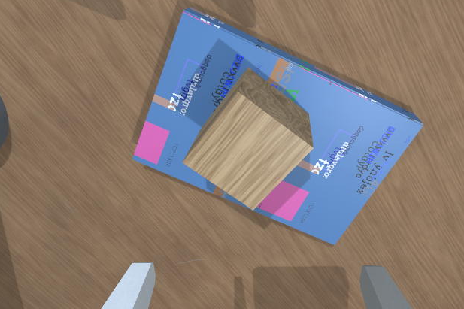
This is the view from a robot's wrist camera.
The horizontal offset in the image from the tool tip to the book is 4.9 cm right.
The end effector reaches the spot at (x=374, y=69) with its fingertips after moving 7.9 cm right, 2.0 cm up and 15.2 cm forward.
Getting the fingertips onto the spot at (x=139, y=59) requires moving 8.4 cm left, 2.2 cm up and 16.5 cm forward.
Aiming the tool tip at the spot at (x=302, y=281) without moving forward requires 4.2 cm right and 18.1 cm down.
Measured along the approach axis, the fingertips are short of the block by 8.9 cm.
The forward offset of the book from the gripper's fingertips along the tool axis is 13.5 cm.
